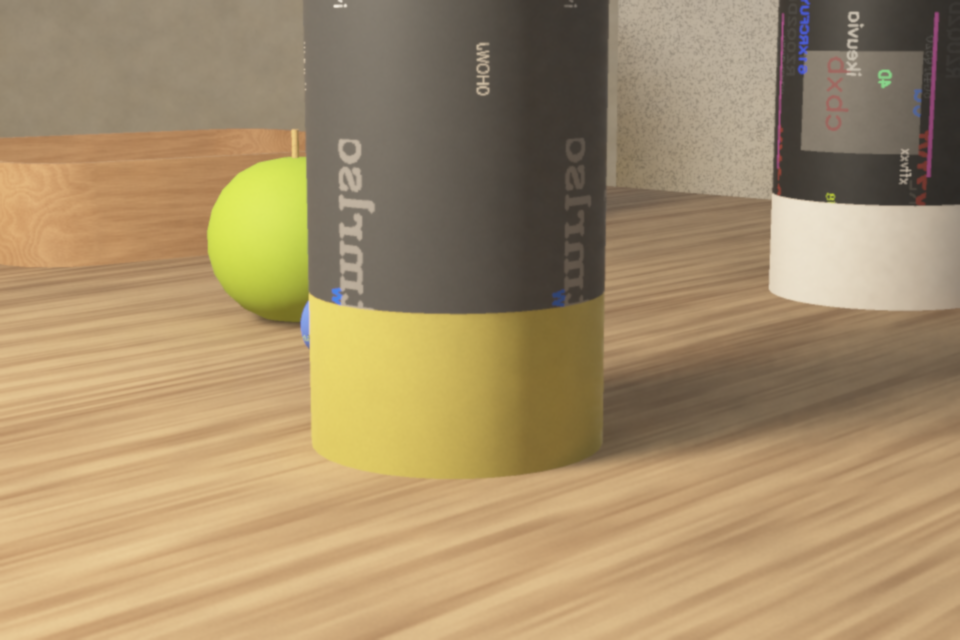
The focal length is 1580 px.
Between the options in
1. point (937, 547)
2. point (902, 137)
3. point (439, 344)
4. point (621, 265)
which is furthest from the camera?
point (621, 265)

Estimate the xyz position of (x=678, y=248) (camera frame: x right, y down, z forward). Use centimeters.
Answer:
(9.7, -3.5, 77.8)

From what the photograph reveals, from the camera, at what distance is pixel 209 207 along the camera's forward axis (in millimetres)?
751

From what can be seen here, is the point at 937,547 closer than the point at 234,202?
Yes

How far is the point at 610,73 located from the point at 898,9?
2.854 metres

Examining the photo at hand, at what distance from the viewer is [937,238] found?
0.602 m

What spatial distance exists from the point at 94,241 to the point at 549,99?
40.0 centimetres

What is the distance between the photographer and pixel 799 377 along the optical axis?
48.9 centimetres

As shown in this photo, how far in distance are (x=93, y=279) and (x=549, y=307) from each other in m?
0.354

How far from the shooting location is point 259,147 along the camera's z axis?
958 mm

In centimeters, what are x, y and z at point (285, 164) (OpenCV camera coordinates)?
(-6.9, -5.5, 56.5)

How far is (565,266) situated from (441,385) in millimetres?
41

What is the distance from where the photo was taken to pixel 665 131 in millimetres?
1323

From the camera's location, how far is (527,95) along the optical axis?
36.6 cm

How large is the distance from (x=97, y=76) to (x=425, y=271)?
3.130 meters

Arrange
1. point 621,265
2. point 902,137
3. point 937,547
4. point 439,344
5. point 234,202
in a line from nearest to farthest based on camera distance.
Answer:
point 937,547 < point 439,344 < point 234,202 < point 902,137 < point 621,265

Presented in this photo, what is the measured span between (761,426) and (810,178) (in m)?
0.210

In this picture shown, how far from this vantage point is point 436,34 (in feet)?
1.179

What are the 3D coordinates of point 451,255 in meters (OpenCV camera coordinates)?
(-0.007, -0.015, 0.369)

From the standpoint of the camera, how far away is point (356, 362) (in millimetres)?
382

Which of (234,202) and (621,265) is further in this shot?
(621,265)

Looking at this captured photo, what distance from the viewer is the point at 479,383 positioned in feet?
1.229
